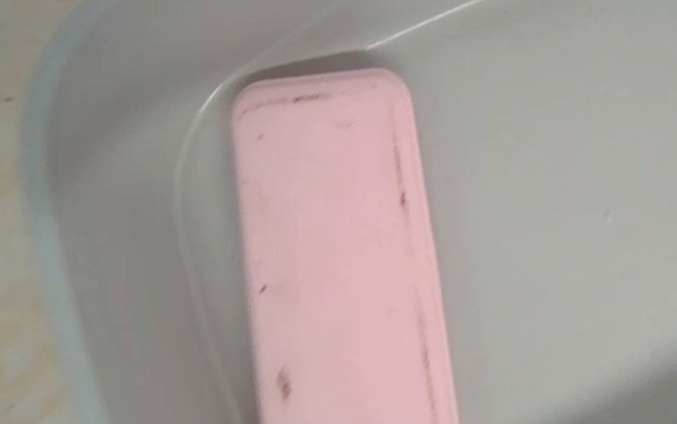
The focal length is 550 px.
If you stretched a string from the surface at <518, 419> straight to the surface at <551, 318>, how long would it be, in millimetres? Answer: 51
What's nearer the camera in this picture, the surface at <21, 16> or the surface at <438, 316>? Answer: surface at <438, 316>
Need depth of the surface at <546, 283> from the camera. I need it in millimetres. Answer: 275
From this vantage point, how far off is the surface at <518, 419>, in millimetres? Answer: 268
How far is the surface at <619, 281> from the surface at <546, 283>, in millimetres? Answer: 40
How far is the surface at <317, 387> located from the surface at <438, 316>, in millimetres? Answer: 61
